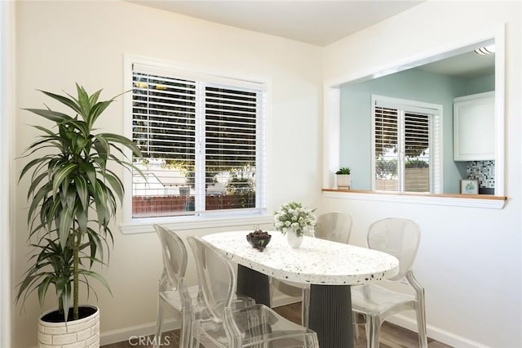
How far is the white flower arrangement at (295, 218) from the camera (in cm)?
233.0
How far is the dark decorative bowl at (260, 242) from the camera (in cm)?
234.8
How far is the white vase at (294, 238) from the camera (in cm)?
236.3
